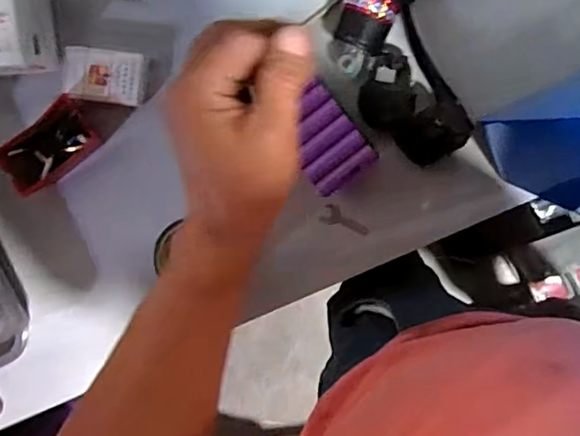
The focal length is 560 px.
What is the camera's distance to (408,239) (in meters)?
0.60

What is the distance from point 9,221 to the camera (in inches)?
26.43

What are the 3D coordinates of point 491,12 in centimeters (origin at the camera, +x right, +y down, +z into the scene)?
(20.6, -21.0, 55.5)

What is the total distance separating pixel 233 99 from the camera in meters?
0.31

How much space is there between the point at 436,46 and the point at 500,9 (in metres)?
0.07

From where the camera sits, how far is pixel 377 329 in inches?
21.72

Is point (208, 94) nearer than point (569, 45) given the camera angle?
Yes

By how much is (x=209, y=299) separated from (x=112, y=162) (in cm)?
40.2

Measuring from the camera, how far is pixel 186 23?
0.61 metres

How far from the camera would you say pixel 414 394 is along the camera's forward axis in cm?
35.8

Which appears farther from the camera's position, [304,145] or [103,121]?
[103,121]

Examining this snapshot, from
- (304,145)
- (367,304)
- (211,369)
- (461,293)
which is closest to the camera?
(211,369)

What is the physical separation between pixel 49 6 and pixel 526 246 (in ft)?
2.68

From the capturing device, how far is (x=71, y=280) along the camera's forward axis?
710 millimetres

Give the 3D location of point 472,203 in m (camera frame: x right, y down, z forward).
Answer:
(0.191, -0.016, 0.580)

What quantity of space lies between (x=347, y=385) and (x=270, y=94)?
230 mm

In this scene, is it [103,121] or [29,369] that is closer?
[103,121]

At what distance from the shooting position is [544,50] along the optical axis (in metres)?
0.55

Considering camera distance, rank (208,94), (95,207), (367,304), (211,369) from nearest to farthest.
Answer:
(208,94) → (211,369) → (367,304) → (95,207)

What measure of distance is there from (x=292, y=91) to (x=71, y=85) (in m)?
0.38

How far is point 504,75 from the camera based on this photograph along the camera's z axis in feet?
1.83

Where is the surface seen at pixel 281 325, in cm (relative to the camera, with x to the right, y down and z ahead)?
(-2.1, 26.3, 140.3)

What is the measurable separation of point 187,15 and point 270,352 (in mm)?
994
